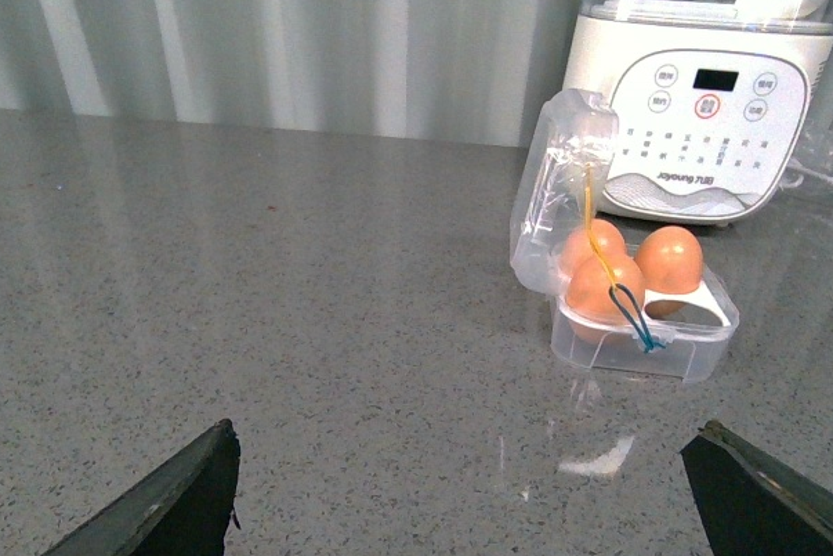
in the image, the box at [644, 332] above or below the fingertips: above
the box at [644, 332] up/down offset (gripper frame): down by 8.5 centimetres
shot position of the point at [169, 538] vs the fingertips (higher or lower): lower
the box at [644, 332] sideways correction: right by 11.8 centimetres
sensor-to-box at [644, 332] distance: 30.1 centimetres
